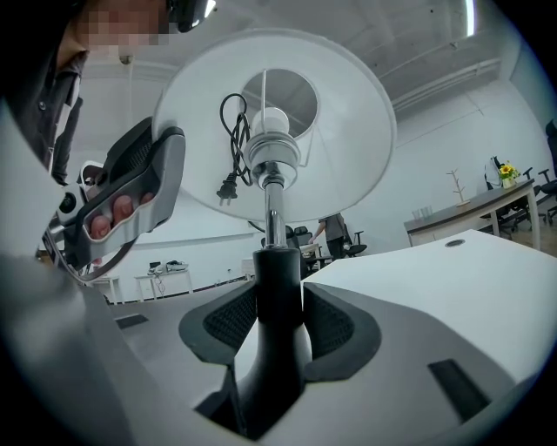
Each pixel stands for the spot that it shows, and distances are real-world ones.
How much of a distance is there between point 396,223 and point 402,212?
24.4 centimetres

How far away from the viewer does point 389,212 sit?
2242mm

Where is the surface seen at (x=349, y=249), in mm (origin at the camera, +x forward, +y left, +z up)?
(2571, -1469, -696)

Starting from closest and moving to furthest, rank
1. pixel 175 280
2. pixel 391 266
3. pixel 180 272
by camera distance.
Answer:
pixel 391 266
pixel 180 272
pixel 175 280

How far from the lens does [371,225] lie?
2.556 m

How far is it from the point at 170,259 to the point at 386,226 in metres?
5.287

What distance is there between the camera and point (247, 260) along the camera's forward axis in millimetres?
2167

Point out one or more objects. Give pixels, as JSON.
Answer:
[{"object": "chrome stem", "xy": [271, 214]}, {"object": "white tabletop", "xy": [435, 280]}]

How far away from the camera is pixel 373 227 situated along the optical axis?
2.512 metres

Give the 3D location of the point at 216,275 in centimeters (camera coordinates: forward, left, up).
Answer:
(356.1, 197.7, -179.2)

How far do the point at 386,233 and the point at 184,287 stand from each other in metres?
4.900

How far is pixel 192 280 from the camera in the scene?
3060mm

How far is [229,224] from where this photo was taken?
4.227 metres

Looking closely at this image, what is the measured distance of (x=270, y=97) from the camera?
204.9 centimetres

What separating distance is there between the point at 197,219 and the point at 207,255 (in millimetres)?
1115

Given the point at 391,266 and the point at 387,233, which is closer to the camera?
the point at 391,266

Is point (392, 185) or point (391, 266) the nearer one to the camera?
point (391, 266)

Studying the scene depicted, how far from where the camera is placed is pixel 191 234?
3335 mm
